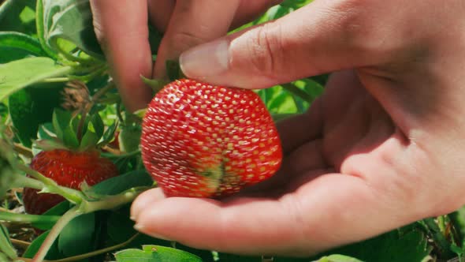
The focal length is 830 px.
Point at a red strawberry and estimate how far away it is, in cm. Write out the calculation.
Pixel: (209, 139)
Edge pixels: (143, 132), (280, 147)
Span in the image = sqrt((280 - 143)^2 + (147 - 132)^2) = 138 px
Real span: about 4.3 cm
Distance from the camera = focal length * real span / span in the image = 830 * 4.3 / 138 = 25.9 cm
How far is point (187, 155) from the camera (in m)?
0.256
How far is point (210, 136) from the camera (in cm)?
25.4
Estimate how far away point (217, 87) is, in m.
0.263
